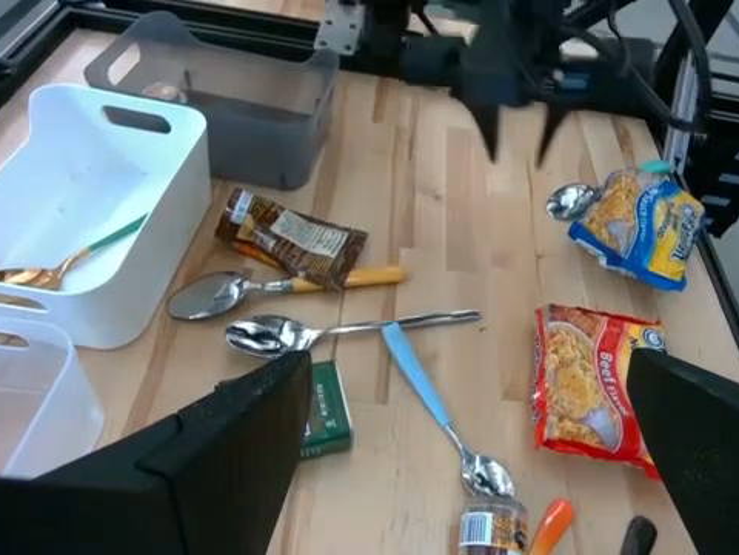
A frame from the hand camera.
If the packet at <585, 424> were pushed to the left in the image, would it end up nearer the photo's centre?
Yes.
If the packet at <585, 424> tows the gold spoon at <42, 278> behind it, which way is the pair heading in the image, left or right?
Right.
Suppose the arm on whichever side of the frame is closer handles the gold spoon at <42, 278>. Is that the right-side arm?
No.
